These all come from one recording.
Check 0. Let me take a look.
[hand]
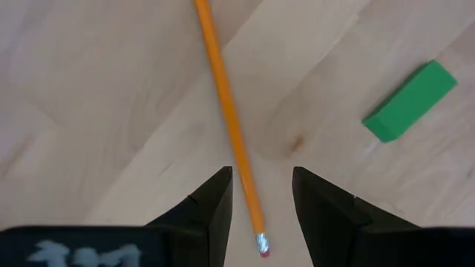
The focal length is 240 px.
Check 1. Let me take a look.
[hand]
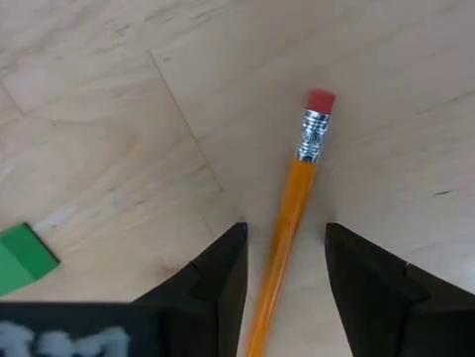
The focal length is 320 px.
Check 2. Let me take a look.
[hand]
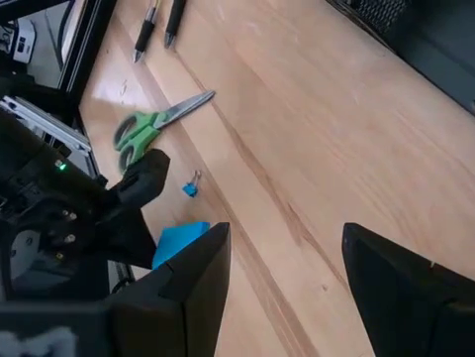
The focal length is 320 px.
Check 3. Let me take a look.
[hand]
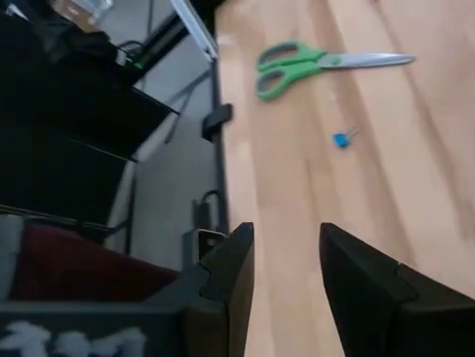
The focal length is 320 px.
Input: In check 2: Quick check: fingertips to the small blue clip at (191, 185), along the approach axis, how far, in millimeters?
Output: 191 mm
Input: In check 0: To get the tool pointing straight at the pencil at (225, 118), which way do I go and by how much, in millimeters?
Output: left by 18 mm / up by 13 mm
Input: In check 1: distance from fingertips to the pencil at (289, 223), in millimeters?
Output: 4 mm
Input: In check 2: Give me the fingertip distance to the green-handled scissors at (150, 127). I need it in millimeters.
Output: 296 mm
